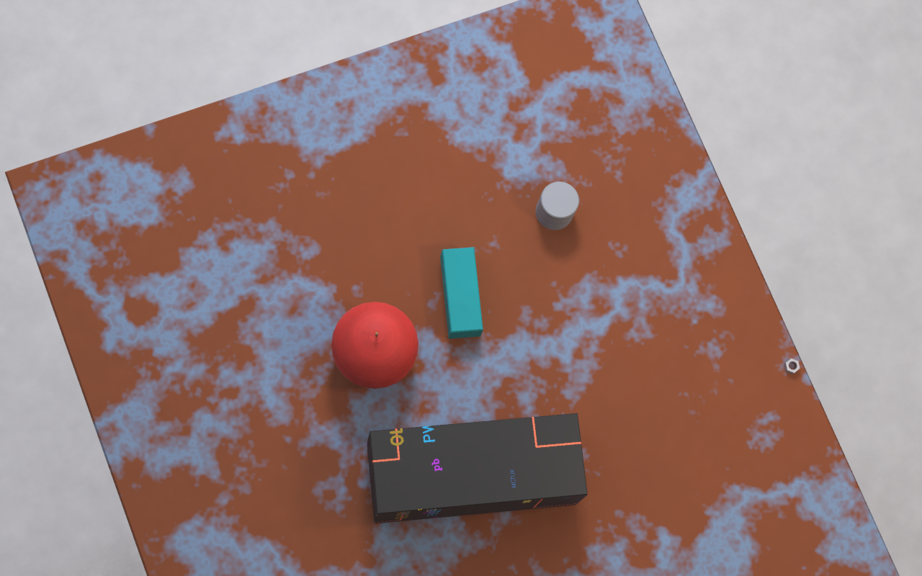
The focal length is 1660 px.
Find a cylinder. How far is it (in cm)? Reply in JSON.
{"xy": [557, 205], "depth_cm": 160.7}
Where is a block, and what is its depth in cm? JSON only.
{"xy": [461, 293], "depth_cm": 158.8}
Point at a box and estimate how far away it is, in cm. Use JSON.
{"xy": [476, 468], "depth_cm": 150.2}
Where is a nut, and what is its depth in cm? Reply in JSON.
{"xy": [795, 364], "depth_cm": 162.5}
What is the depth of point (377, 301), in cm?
160.7
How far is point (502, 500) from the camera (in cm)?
149.7
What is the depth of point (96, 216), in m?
1.604
